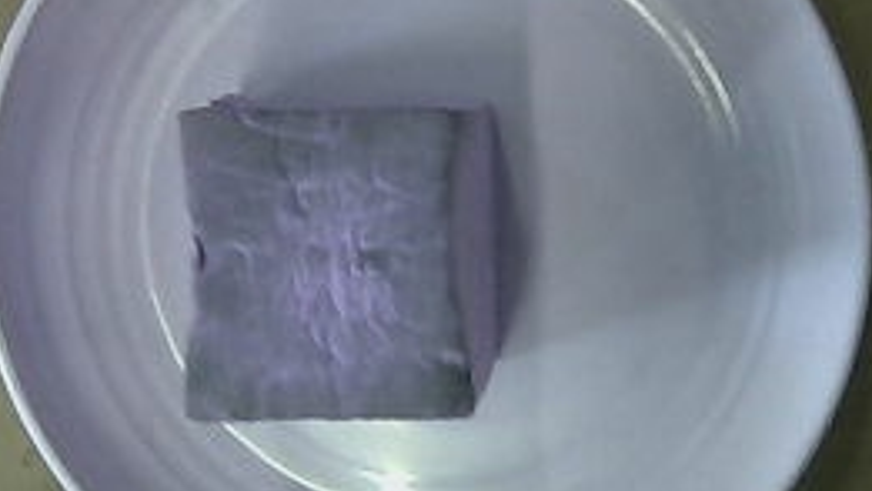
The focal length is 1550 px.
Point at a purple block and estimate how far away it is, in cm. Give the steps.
Position in the image: (349, 218)
Edge pixels: (339, 109), (345, 417)
Span in the image = √((345 − 339)² + (417 − 109)²) = 308 px
Actual span ≈ 6.1 cm
Depth = focal length × actual span / span in the image = 1550 × 6.1 / 308 = 30.7 cm
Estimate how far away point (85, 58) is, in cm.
34.2
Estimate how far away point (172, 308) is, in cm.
36.6
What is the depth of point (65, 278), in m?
0.355
